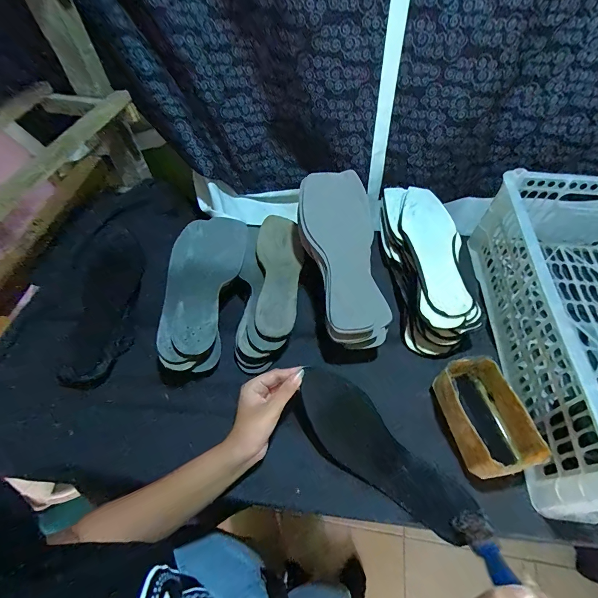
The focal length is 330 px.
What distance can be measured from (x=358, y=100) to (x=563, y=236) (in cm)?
43.8

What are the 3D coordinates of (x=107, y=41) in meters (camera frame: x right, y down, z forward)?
(-0.277, -0.372, 0.471)

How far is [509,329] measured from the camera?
469 mm

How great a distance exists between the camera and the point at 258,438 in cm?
35.6

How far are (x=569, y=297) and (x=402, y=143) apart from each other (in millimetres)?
403

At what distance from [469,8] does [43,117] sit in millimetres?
775

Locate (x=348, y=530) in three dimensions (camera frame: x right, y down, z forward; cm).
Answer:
(16.5, 76.9, 108.3)

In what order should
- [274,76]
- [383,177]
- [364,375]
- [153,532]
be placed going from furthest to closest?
[383,177]
[274,76]
[364,375]
[153,532]

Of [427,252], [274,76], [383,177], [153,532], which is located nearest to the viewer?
[153,532]

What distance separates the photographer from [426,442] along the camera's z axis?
41.4cm

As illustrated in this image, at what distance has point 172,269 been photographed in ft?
1.596

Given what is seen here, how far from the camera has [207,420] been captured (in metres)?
0.470

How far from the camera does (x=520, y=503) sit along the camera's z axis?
37.2 cm

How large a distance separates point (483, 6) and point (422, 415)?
1.950ft

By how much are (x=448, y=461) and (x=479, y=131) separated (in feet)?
1.914

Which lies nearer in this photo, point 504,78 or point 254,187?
point 504,78

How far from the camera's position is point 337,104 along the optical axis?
0.589 metres

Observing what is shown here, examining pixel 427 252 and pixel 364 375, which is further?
pixel 427 252

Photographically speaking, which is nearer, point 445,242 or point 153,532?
point 153,532

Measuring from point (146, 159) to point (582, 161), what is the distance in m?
0.934

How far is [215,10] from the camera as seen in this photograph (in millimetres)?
537

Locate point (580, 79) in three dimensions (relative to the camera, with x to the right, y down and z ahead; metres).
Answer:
(0.478, -0.372, 0.553)

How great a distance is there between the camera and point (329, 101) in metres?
0.585
